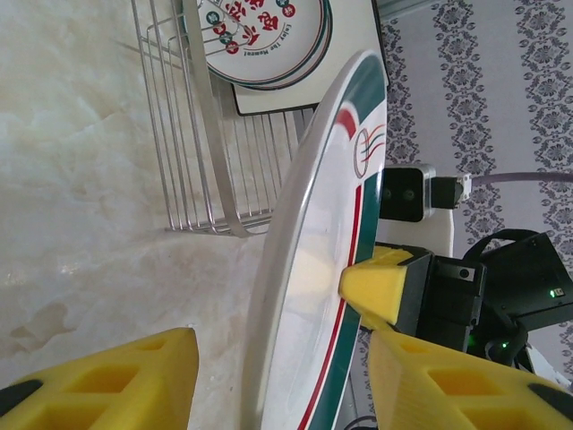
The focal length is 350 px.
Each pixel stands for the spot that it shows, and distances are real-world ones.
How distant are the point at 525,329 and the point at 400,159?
1.695 ft

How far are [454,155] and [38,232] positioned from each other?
70.9 centimetres

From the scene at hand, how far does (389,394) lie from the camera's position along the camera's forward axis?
7.9cm

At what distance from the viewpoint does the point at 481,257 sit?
294 millimetres

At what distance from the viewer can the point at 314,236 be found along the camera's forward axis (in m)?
0.16

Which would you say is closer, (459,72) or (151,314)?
(151,314)

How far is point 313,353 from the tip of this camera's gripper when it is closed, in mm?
86

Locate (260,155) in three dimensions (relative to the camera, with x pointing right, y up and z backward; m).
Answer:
(-0.033, 0.107, -0.602)

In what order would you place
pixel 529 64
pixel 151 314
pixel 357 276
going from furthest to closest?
pixel 529 64 > pixel 151 314 > pixel 357 276

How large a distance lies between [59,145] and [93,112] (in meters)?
0.05

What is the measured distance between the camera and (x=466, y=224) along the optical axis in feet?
2.35

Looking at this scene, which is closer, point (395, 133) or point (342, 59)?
point (342, 59)

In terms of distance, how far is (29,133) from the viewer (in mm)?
262

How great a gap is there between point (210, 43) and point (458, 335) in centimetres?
42.2

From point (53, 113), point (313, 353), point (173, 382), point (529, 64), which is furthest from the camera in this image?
point (529, 64)

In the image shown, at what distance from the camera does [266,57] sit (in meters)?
0.44

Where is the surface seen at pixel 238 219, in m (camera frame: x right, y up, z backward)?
(-0.036, -0.001, -0.302)

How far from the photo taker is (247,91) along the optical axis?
18.87 inches

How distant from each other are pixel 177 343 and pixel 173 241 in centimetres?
31.8

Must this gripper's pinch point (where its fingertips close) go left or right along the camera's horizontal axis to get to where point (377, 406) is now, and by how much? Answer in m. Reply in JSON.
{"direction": "right", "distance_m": 0.024}

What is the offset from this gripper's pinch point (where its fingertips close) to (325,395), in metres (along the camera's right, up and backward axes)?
(0.022, -0.058, -0.088)

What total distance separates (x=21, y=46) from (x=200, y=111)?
215 mm

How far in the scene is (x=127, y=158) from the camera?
343 millimetres

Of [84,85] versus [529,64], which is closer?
[84,85]

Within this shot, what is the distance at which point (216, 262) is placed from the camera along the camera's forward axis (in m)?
0.45

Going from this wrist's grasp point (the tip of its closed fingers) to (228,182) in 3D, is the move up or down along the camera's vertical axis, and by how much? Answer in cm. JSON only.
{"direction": "up", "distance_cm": 6.4}

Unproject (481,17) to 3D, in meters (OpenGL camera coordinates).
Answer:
(0.380, 0.379, -0.659)
